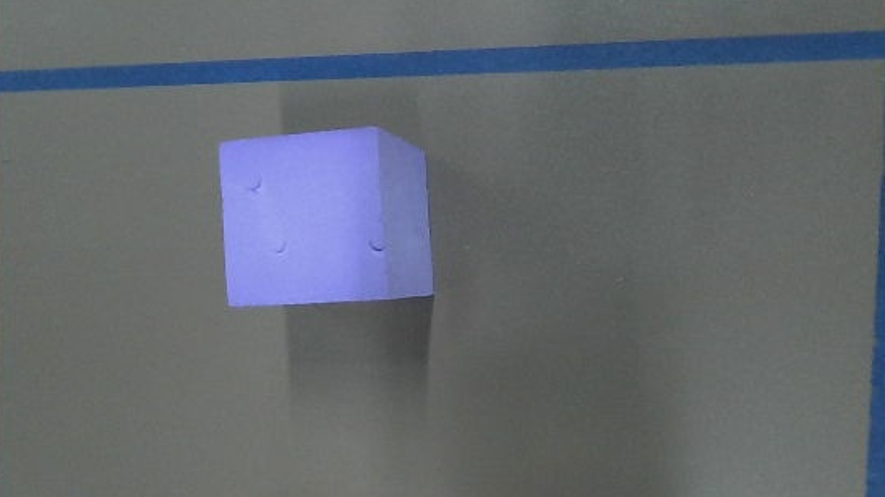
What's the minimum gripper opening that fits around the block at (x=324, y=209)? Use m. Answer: ~0.08 m.
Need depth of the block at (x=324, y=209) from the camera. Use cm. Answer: ~26 cm.
